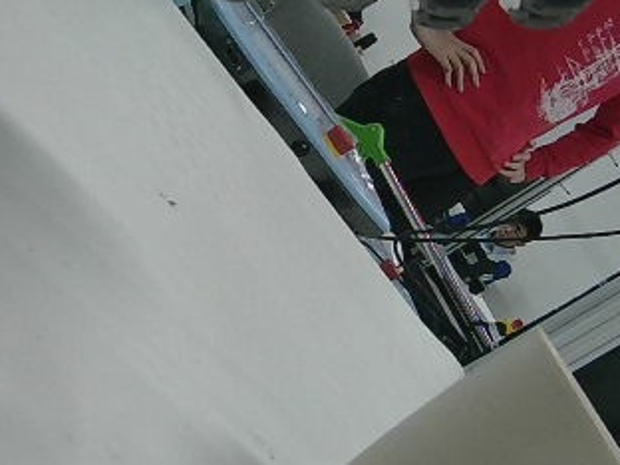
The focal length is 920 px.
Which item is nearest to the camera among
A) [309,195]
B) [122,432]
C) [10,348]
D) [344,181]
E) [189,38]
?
[10,348]

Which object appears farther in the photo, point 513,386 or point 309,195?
point 309,195

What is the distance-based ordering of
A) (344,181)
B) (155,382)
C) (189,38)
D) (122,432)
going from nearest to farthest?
(122,432), (155,382), (189,38), (344,181)

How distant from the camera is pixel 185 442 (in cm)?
27.8

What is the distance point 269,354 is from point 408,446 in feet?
0.453

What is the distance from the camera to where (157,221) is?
36.5 centimetres

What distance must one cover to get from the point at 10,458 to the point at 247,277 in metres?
0.243

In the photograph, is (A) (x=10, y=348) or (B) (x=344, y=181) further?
(B) (x=344, y=181)

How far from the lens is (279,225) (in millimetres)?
565

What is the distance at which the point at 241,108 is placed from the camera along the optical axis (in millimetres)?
663

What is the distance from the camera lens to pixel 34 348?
23.0 cm

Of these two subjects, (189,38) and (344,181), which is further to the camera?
(344,181)

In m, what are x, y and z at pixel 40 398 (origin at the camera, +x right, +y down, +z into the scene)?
(-0.063, 0.039, 0.220)

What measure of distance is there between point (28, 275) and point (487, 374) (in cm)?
13.2

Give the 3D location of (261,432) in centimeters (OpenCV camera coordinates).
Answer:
(-1.8, 7.3, 33.9)

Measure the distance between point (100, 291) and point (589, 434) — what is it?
147mm

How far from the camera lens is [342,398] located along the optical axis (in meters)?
0.469

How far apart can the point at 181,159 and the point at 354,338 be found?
19.0 centimetres

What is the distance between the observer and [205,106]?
55.8cm

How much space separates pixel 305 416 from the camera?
0.397 meters

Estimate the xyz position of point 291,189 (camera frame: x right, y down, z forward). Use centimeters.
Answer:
(-1.3, -3.1, 66.4)

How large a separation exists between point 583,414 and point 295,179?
475 millimetres

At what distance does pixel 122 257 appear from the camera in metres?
0.312
